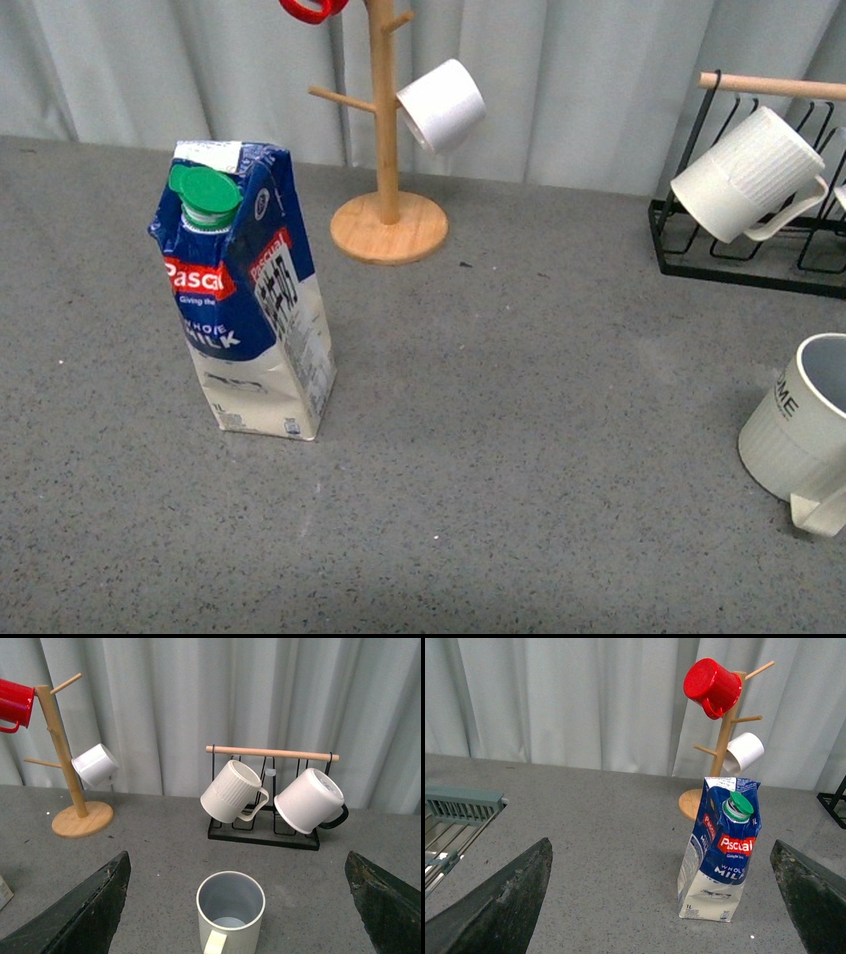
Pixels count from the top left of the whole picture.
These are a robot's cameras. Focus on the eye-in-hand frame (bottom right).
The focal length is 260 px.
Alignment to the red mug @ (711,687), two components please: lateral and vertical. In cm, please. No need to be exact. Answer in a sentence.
Shift 11 centimeters to the right and 2 centimeters up.
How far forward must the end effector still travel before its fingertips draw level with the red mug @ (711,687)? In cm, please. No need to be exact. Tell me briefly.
Around 35 centimeters to go.
